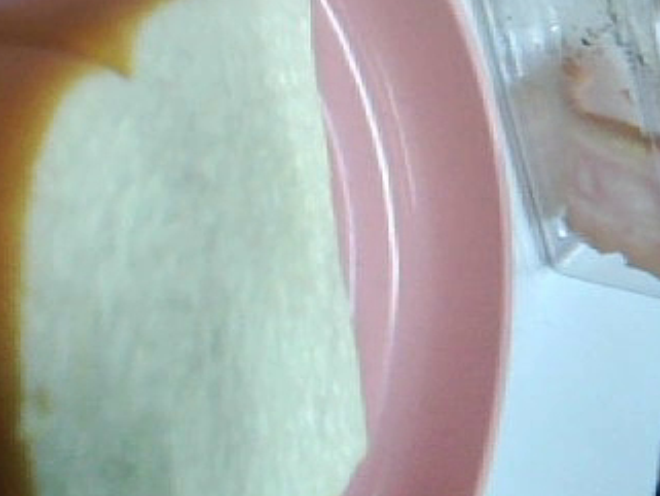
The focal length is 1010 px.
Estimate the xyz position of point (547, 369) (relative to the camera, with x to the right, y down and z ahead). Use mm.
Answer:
(68, 38, 322)

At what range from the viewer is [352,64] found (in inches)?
8.86

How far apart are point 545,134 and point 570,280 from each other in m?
0.060

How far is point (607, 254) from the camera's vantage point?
0.969 ft

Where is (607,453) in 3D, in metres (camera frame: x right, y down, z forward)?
(0.095, 0.070, 0.353)

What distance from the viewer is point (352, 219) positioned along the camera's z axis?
0.236 meters

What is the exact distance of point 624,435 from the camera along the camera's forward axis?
1.183 ft

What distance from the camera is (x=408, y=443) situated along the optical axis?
0.244 metres

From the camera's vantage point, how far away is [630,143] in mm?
268

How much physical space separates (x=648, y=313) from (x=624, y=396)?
3.3cm

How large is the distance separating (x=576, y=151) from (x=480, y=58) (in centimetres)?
7.4

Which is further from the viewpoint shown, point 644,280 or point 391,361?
point 644,280

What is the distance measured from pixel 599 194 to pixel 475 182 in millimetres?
65

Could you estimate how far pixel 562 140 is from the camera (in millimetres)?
287

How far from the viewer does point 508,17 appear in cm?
27.9

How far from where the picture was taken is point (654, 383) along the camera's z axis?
1.234ft

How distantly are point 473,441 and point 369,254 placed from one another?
1.97 inches

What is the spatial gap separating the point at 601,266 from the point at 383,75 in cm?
10.9

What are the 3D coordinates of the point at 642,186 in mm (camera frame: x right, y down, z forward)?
(83, -16, 271)
